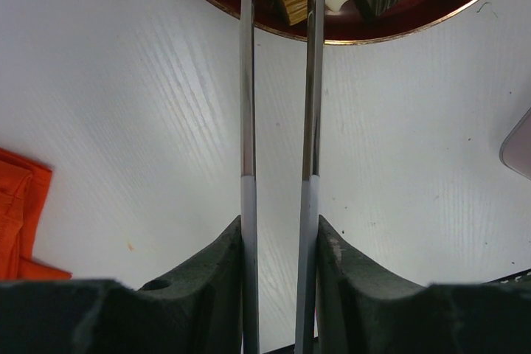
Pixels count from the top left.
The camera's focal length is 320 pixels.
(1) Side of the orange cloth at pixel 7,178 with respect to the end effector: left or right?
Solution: Left, as far as I can tell.
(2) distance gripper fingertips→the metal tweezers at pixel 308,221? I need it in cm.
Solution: Close to 3.9 cm.
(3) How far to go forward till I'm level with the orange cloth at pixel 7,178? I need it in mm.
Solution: Roughly 54 mm ahead of the tips.
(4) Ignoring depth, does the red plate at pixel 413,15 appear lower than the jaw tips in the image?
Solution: No.
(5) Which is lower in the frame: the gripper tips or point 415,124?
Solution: In the frame, the gripper tips appear lower than point 415,124.
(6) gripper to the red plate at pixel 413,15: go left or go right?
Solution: Right, that's it.
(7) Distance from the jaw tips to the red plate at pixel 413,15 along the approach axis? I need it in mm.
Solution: 131 mm in the pointing direction.
